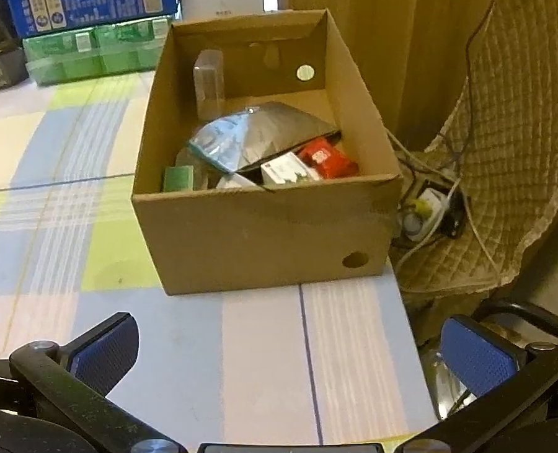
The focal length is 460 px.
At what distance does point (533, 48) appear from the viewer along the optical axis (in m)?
0.691

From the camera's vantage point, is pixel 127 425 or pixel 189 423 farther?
pixel 189 423

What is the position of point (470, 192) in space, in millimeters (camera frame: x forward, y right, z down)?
(939, 413, -71)

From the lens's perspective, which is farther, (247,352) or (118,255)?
(118,255)

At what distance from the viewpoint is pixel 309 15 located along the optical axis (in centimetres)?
54.7

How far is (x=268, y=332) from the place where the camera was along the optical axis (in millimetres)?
396

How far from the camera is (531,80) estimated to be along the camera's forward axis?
2.328 feet

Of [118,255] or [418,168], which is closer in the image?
[118,255]

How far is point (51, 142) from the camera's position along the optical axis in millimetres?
591

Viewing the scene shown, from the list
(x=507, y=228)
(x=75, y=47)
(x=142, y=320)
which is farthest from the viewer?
(x=507, y=228)

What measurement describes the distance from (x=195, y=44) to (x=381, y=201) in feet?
1.164

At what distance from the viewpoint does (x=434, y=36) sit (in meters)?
0.923

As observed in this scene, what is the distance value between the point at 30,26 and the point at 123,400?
0.588 meters

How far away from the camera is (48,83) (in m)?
0.684

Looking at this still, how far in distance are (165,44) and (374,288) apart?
36.1 centimetres

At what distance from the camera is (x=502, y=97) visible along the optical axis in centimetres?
80.0

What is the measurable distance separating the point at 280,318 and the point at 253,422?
3.92 inches

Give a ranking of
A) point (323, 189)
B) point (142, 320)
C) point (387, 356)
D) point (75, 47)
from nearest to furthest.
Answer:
point (323, 189) < point (387, 356) < point (142, 320) < point (75, 47)

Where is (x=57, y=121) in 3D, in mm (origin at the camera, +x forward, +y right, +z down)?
(624, -330, -154)

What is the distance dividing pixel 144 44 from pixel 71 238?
348 mm

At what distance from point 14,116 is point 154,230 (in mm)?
466

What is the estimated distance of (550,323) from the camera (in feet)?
1.363

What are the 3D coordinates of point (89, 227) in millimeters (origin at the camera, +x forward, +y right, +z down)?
(486, -210, 3)
